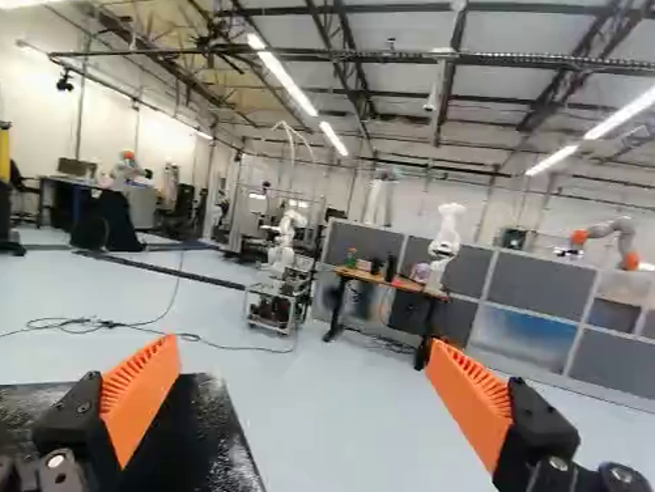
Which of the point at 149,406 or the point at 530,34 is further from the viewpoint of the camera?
the point at 530,34

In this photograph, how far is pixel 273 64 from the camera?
13.950 ft

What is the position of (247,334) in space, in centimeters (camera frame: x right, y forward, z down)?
(-73.5, 275.7, 81.0)

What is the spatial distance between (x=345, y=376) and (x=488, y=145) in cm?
590.6

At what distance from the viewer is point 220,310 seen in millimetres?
3210

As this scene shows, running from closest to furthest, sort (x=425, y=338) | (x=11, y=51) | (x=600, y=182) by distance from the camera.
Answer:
(x=425, y=338), (x=11, y=51), (x=600, y=182)

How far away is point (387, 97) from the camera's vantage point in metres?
6.832

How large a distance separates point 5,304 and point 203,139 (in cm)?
578.9

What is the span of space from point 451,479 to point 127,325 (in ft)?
8.092

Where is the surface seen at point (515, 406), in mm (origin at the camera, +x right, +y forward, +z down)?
(74, 124, 64)

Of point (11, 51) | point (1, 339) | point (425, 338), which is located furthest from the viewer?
point (11, 51)

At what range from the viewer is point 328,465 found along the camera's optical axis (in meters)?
1.429

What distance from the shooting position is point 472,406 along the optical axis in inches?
5.34

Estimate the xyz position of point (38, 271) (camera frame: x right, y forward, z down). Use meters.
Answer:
(-3.134, 3.153, 0.273)

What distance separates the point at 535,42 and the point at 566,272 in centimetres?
362.1

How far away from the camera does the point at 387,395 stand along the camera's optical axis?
2.229 metres

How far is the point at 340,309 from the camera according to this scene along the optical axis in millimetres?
3283

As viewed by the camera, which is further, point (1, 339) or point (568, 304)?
point (568, 304)

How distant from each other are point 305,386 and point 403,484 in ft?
2.862

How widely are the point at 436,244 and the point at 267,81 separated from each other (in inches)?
208.11

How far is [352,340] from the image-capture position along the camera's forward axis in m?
3.183

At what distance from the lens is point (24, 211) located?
5.239 meters

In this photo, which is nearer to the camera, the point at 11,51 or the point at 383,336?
the point at 383,336
